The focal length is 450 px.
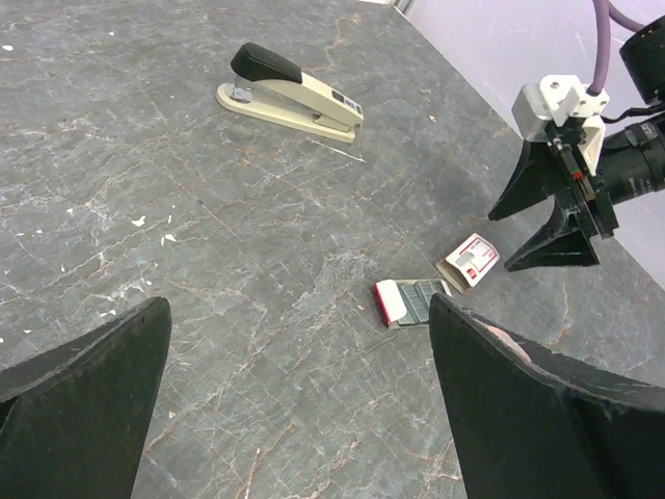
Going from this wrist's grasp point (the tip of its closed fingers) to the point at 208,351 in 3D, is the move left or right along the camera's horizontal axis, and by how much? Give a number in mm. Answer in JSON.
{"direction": "left", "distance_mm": 70}

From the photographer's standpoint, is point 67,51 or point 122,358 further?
point 67,51

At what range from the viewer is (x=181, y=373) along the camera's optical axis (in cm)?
27.3

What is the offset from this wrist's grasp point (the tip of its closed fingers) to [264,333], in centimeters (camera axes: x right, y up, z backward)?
(-3.7, -4.0, -16.7)

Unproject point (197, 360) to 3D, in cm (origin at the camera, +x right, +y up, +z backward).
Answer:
(-8.6, -7.1, -28.2)

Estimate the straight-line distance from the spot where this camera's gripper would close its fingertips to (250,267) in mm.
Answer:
200

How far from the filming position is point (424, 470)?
1.017 feet

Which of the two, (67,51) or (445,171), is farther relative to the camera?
(445,171)

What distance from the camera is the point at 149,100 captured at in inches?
15.66

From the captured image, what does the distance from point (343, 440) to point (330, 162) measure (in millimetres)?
271

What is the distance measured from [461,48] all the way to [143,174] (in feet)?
2.11

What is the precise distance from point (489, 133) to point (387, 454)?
517 mm

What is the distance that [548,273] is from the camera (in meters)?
0.52

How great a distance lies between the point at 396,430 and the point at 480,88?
63.9 centimetres

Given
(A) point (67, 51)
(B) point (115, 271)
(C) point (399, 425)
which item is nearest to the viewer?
(B) point (115, 271)

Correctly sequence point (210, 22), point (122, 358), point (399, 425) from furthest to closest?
point (210, 22) > point (399, 425) > point (122, 358)

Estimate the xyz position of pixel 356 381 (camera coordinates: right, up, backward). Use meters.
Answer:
(0.017, -0.095, -0.327)

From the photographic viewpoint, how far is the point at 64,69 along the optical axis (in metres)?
0.37

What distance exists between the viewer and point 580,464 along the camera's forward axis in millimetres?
72

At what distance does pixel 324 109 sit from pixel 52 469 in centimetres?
42.6

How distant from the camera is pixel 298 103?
461 millimetres

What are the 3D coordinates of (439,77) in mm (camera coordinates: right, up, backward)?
(164, 267, -707)

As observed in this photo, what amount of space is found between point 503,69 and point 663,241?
0.35 meters

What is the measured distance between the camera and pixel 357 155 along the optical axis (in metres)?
0.49

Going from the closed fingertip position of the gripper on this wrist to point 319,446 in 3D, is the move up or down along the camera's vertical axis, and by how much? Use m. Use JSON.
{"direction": "down", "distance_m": 0.107}

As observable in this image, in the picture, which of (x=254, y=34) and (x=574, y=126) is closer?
(x=574, y=126)

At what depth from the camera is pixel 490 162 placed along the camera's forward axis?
0.62 m
